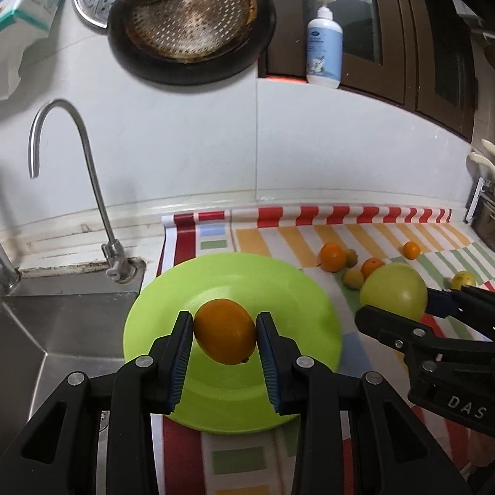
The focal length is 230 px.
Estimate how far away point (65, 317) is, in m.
0.276
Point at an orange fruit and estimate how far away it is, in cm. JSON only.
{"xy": [223, 327], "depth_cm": 11.6}
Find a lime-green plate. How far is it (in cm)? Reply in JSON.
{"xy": [223, 399], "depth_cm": 17.3}
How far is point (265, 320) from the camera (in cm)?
11.2
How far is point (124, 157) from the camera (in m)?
0.318
